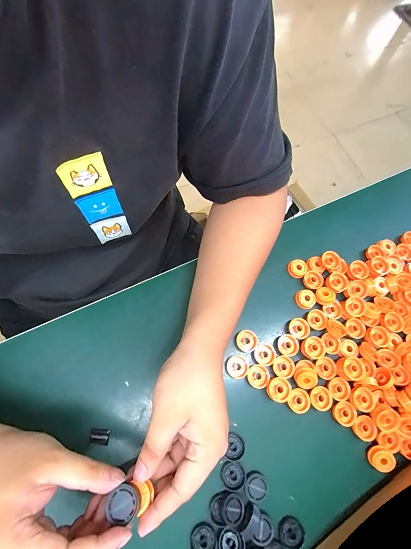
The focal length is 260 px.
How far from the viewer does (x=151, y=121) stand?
18.6 centimetres

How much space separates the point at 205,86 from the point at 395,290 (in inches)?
13.30

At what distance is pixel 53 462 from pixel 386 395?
0.344 m

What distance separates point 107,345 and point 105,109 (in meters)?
0.241

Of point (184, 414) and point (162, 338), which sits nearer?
point (184, 414)

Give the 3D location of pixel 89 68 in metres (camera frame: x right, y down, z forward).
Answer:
(-0.067, -0.118, 0.151)

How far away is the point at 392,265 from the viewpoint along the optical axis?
35.4 centimetres

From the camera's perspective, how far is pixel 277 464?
0.290m

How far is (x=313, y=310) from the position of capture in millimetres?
338

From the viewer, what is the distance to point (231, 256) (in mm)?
280

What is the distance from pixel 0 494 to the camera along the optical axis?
174mm

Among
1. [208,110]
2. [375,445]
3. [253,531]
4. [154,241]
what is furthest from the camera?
[154,241]

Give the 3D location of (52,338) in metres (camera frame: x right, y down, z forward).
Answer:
(-0.180, 0.076, 0.305)

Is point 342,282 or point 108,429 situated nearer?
point 108,429

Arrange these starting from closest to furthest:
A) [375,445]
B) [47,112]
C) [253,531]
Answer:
1. [47,112]
2. [253,531]
3. [375,445]

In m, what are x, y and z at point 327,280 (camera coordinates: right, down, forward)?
(0.163, 0.008, 0.347)

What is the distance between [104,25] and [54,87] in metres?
0.043

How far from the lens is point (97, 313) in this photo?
31.5cm

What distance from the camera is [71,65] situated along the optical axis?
0.481 feet

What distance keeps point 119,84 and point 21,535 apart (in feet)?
0.941

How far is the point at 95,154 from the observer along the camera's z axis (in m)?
0.197

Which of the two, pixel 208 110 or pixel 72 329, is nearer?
pixel 208 110

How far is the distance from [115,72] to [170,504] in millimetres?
297
